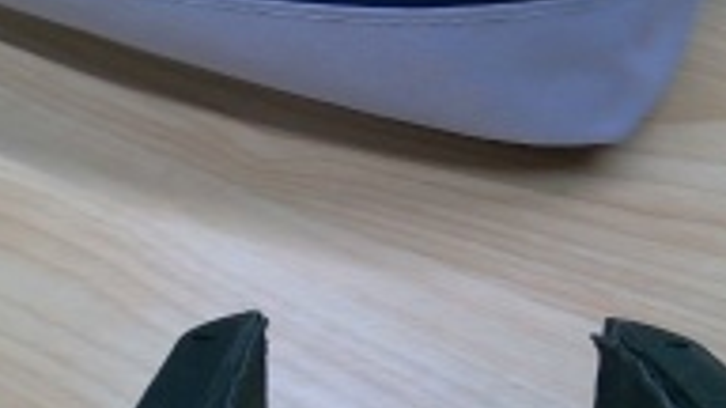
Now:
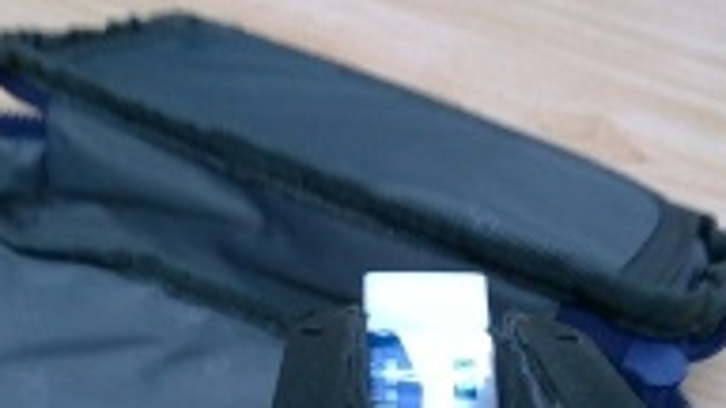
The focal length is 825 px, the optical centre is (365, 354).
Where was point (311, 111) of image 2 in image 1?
out of view
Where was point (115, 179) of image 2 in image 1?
out of view
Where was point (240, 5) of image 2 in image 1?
out of view
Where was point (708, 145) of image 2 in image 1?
out of view
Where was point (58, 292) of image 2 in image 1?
out of view
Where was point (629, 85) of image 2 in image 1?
out of view
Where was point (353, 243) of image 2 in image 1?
out of view
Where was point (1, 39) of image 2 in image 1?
out of view
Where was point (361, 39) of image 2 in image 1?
out of view
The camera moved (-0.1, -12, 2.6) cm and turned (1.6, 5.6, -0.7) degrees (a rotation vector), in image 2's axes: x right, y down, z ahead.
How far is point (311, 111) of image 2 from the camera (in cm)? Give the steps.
In image 1: out of view, so can't triangulate
Depth ~ 23.3 cm
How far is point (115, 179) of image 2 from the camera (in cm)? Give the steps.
In image 1: out of view, so can't triangulate
Depth ~ 22.5 cm
